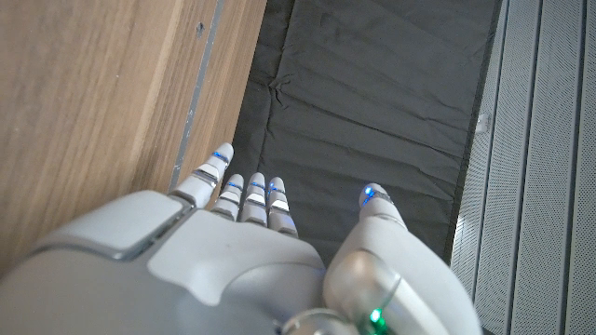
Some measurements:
**Question:** how far is it point (132,126) to point (285,74)
In mm, please. Just the number.
**Answer:** 542

**Question:** Where along the depth axis is point (102,194), counting from the camera? In mm, please. Just the number.
**Answer:** 145

**Question:** Need depth of point (357,73) from the camera. In mm, please. Just the number.
**Answer:** 699

